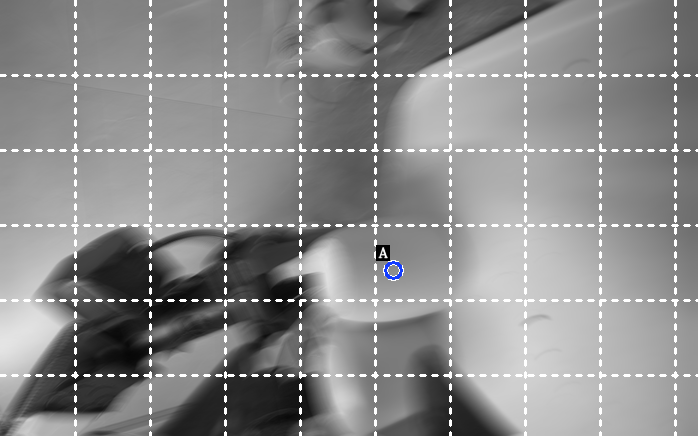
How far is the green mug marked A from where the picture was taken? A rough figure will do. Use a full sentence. The image puts the green mug marked A at a depth of 17 centimetres.
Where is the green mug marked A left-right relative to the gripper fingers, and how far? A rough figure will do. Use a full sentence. Measured left/right from the fingertips, the green mug marked A sits 4 centimetres to the right.
